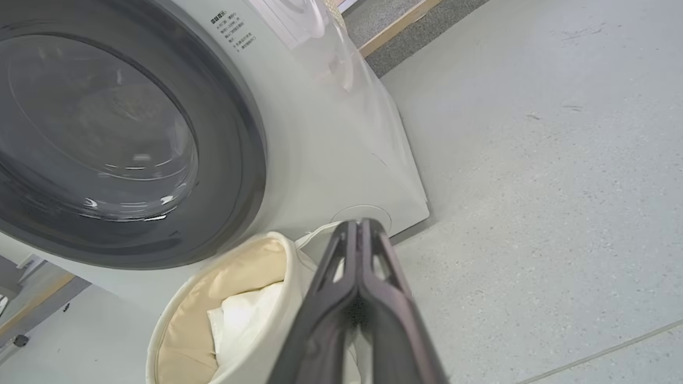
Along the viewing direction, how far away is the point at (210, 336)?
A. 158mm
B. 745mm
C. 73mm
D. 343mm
B. 745mm
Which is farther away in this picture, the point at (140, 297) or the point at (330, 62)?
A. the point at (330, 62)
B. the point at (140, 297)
B. the point at (140, 297)
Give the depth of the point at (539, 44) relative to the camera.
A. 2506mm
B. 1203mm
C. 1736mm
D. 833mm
D. 833mm
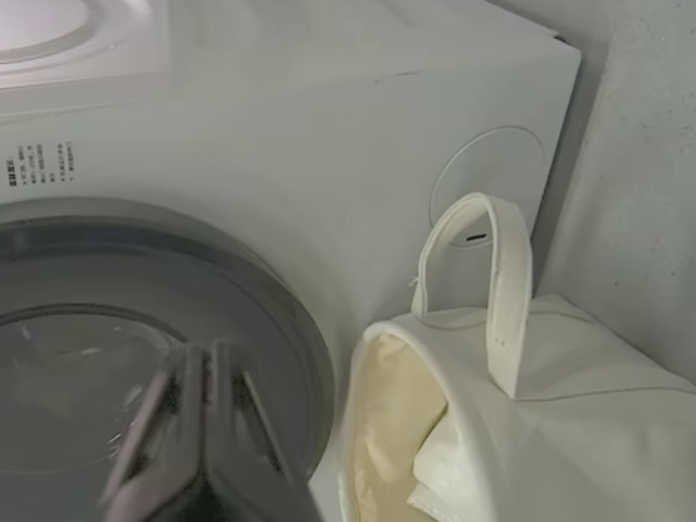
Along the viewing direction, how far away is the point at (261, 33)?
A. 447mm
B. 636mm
B. 636mm
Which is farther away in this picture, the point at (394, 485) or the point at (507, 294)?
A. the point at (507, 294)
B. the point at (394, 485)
B. the point at (394, 485)
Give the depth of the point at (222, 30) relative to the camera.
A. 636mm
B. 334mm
A. 636mm
